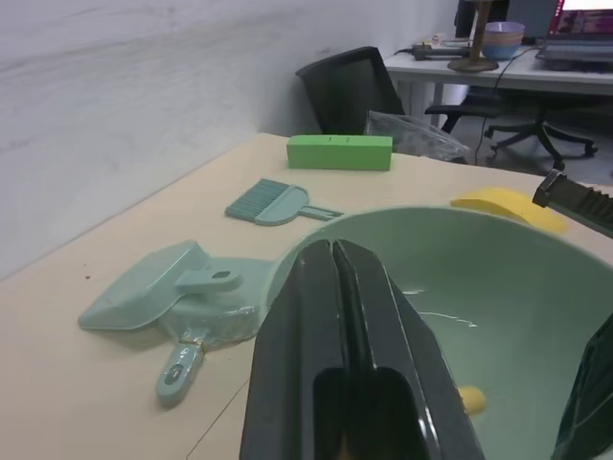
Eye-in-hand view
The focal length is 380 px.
The mint-green dustpan at (158, 287) lies at roughly 387 millimetres from the camera.
The camera is separated from the small brush at (273, 203) by 588 millimetres.
Between the point at (123, 348) and the point at (52, 58), the lens is nearest to the point at (123, 348).
Measured in 3D, the distance from the mint-green dustpan at (158, 287) to the small brush at (273, 203) is 246 millimetres.
